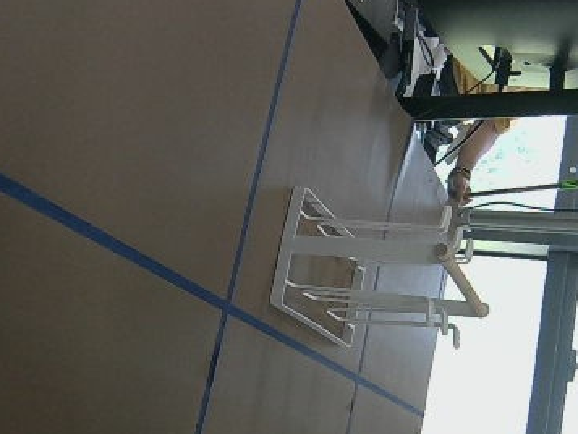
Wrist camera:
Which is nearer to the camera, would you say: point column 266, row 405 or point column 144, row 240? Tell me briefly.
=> Should be point column 144, row 240.
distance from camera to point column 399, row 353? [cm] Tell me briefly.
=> Roughly 121.2 centimetres from the viewpoint.
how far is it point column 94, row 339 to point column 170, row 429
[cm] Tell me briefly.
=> I get 13.8 centimetres.
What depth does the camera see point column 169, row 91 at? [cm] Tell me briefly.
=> Approximately 59.8 centimetres.
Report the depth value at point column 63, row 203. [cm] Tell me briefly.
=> Somewhere near 49.5 centimetres.
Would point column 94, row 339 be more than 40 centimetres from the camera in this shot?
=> yes
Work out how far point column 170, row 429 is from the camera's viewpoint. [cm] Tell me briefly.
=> The depth is 62.3 centimetres.
